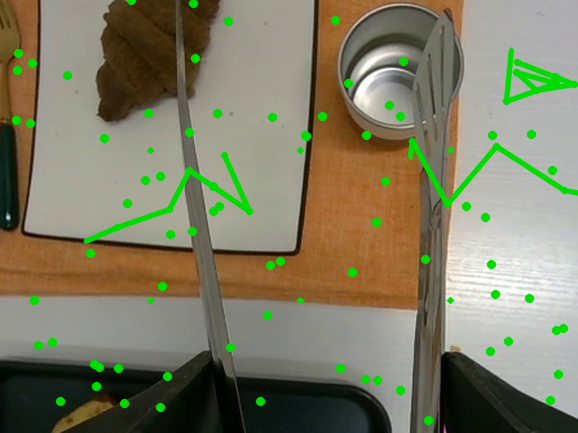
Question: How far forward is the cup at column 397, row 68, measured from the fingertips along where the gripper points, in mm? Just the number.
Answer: 288

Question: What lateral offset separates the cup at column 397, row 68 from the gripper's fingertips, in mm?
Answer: right by 49

